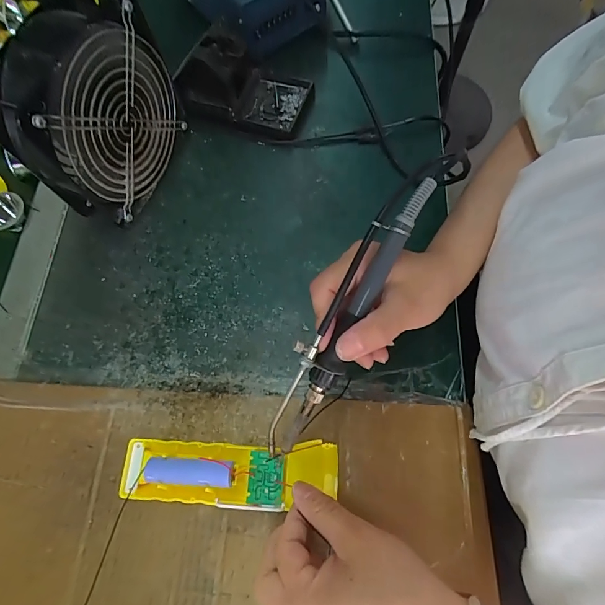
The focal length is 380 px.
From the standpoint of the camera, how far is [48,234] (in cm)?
36.1

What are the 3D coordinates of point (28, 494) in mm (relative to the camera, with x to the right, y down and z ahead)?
(-211, 148, 289)

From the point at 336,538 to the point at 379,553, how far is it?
2.7 centimetres

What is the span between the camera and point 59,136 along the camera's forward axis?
260mm

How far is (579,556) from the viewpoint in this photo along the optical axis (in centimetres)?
18.2

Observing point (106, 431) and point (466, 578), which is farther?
point (106, 431)

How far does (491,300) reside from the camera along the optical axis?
0.806 feet

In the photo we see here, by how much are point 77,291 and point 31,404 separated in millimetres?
104

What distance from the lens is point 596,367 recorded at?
0.17 m

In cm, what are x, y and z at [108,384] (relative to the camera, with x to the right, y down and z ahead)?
(-16.5, 7.0, 32.0)

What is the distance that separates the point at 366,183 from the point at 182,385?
0.855 ft

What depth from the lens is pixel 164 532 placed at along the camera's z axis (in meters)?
0.28

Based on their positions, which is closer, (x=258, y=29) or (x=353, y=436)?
(x=353, y=436)

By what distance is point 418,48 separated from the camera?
0.40 metres

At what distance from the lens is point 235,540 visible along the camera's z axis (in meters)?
0.28

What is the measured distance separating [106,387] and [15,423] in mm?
74

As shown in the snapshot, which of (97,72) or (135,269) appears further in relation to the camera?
(135,269)

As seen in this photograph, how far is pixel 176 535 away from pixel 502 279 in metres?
0.29

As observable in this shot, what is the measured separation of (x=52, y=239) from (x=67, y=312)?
2.96 inches

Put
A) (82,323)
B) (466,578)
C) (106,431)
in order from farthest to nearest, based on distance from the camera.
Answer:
(82,323) > (106,431) > (466,578)

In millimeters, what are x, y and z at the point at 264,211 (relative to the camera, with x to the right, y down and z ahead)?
(-38, -90, 373)

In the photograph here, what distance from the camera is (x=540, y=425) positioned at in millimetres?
197

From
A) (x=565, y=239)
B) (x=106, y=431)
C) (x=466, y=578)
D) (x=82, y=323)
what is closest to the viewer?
(x=565, y=239)
